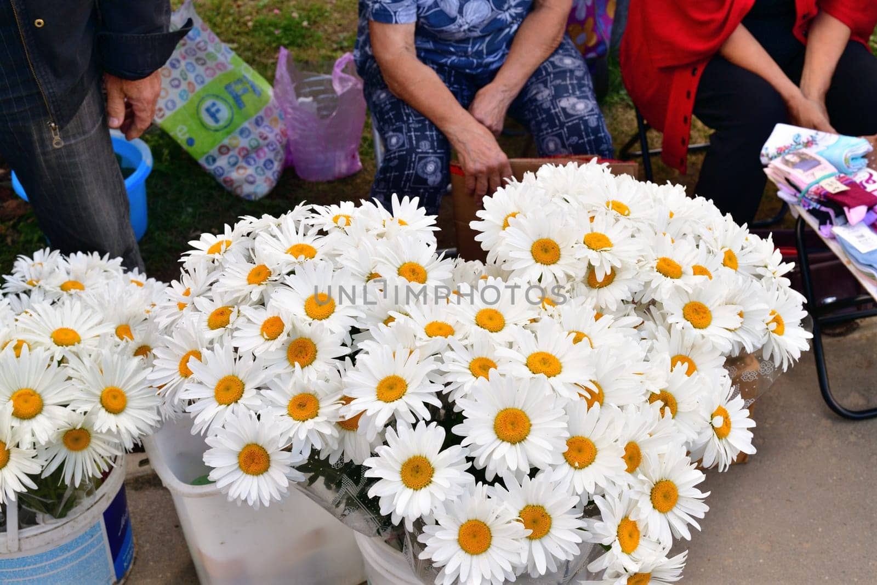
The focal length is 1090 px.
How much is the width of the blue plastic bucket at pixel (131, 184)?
0.29 m
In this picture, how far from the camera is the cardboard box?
1.98 m
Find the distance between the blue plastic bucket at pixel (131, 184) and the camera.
2.27 m
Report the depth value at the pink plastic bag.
2.69 m
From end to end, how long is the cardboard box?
0.34 m
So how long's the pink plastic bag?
0.34 m
